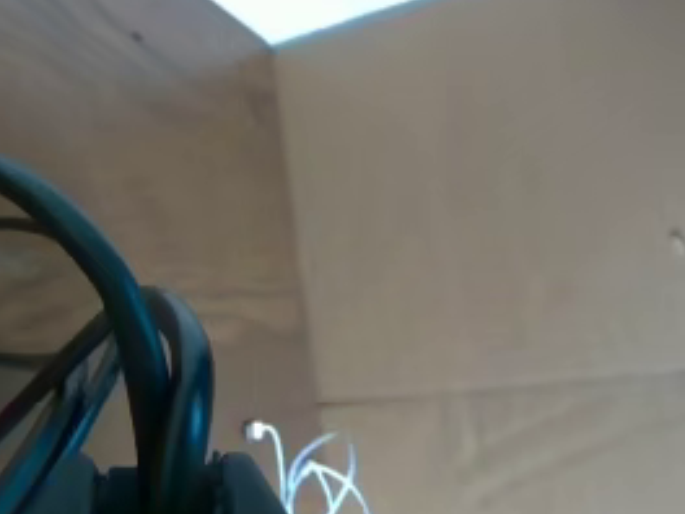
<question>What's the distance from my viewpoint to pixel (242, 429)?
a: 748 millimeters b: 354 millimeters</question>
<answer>a</answer>
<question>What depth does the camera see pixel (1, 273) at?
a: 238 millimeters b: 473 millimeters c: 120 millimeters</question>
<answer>b</answer>
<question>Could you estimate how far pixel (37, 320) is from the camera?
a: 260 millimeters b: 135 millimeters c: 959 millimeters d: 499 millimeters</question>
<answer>d</answer>
